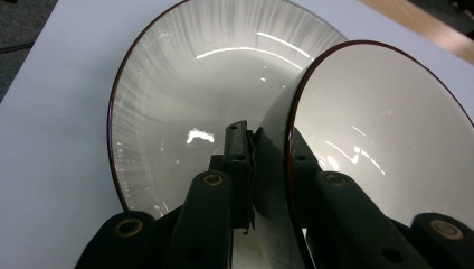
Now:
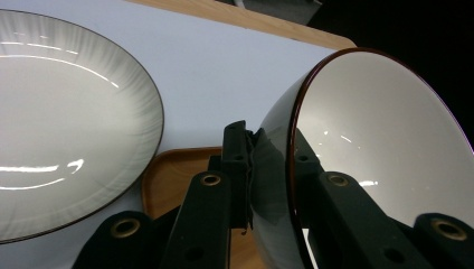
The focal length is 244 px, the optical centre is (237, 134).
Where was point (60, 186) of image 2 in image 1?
hidden
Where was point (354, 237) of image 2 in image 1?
on the gripper
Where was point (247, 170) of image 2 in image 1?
on the gripper
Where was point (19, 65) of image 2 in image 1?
[265, 64]
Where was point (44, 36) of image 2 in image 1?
[296, 34]
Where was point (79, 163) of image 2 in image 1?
hidden
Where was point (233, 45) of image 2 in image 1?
[442, 76]
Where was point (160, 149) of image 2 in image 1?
hidden
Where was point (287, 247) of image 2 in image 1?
on the gripper
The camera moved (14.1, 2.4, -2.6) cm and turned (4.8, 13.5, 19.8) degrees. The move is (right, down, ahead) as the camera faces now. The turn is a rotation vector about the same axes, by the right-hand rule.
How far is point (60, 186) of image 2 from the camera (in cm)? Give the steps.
In image 1: hidden, so can't triangulate
Depth by eye ≈ 16.4 cm
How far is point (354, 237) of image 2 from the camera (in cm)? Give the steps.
In image 1: it moves with the camera, so can't triangulate
Depth by eye ≈ 5.2 cm
